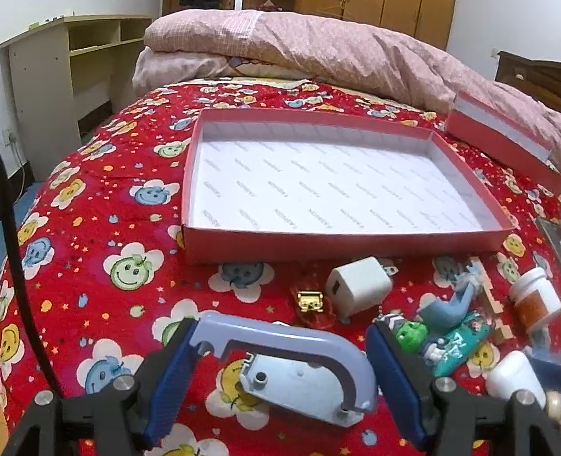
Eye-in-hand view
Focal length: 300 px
Query: What's the camera depth reading for the surface at [328, 197]? No need to be exact. Say it as you would aloud.
Result: Twenty-four centimetres
Query: Determine whether the surface at [295, 11] is located at a distance greater than 340 centimetres from the camera. (yes/no)
Result: No
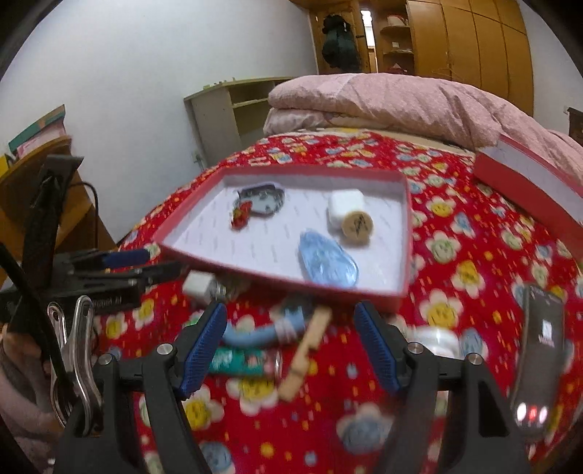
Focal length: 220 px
Query: What's the camera depth reading for the surface at [434, 311]? No need to be exact. Say it as you would aloud.
Result: Fifteen centimetres
Query: Determine whether the surface at [249, 263] is located at a distance greater than 10 centimetres from the camera. (yes/no)
Result: Yes
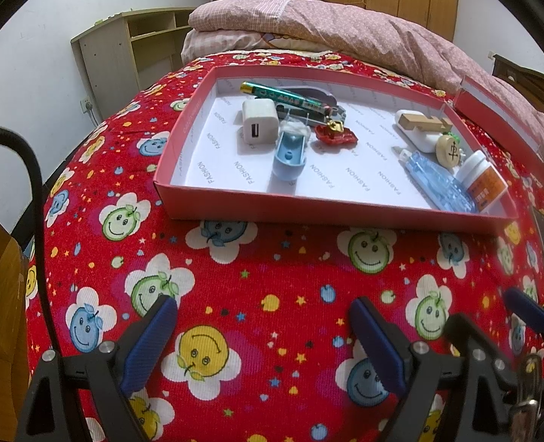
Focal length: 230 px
Query: What's the camera depth reading for the surface at [348, 372]? No need to be exact. Say it as you would aloud.
Result: Nine centimetres
Query: Determine whether the surface at [127, 333] is located at a distance greater than 15 centimetres from the camera. (yes/no)
Result: No
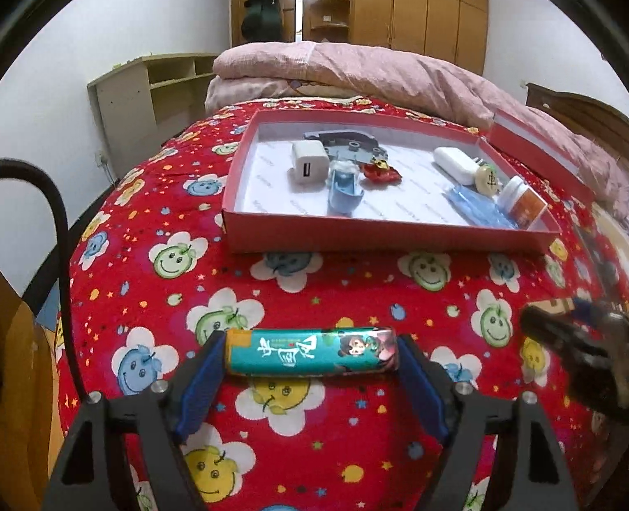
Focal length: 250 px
Query: What's the camera depth reading for the surface at [122, 119]? No need to be exact. Say it as you would aloud.
Result: Eighty-six centimetres
Query: Determine whether the surface at [237, 66] is located at a distance greater than 36 centimetres from the camera. (yes/no)
Result: Yes
